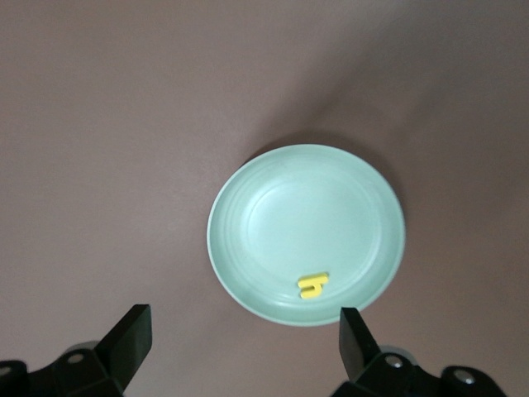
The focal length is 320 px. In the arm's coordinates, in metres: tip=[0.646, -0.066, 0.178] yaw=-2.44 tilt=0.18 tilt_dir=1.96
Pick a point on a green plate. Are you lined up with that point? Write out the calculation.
Green plate: pixel (307, 212)
Going straight down, the gripper lands at: (267, 215)
Error right in the picture ≈ 0.044 m
Error up in the picture ≈ 0.004 m
Picture right, in the arm's axes = (cos(yaw), sin(yaw)) = (cos(-2.44), sin(-2.44)) = (-0.764, -0.645)
Picture up, in the arm's axes = (-sin(yaw), cos(yaw)) = (0.645, -0.764)
Move = error right × picture right + error up × picture up = 0.044 × (-0.764, -0.645) + 0.004 × (0.645, -0.764) = (-0.031, -0.031) m
Goal = tip + move = (0.646, -0.066) + (-0.031, -0.031) = (0.615, -0.097) m
Distance to move = √((-0.031)² + (-0.031)²) = 0.044 m
Lined up (within 0.02 m)? 0.044 ≥ 0.02, so no
